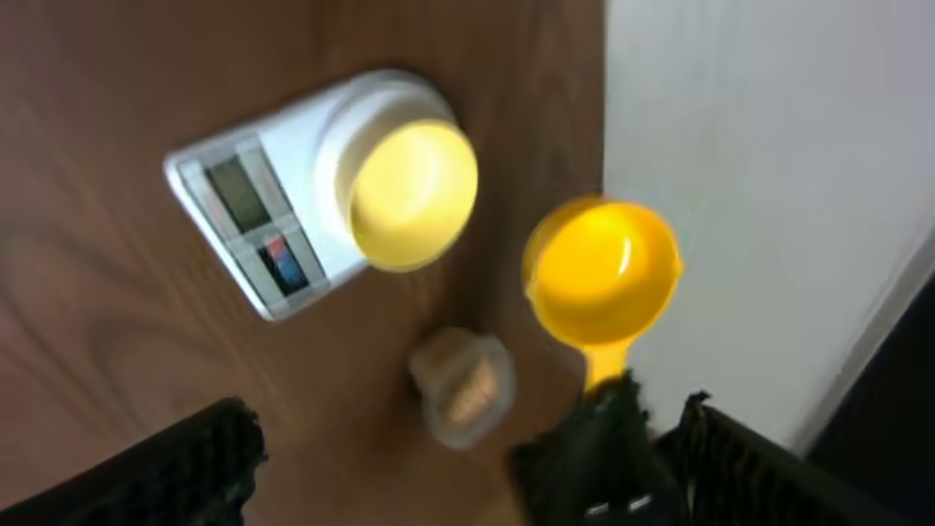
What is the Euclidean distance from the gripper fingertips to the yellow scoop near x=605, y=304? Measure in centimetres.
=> Around 14.3 cm
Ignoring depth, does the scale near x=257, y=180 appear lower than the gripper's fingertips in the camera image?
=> No
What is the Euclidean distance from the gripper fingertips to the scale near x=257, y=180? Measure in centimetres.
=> Around 29.9 cm
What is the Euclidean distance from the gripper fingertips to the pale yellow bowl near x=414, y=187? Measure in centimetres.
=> Around 33.0 cm
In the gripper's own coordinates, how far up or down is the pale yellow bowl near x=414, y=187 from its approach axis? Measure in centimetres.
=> Down 4.8 cm
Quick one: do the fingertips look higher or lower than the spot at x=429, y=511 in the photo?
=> Higher
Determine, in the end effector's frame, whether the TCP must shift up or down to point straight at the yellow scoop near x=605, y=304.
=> Down
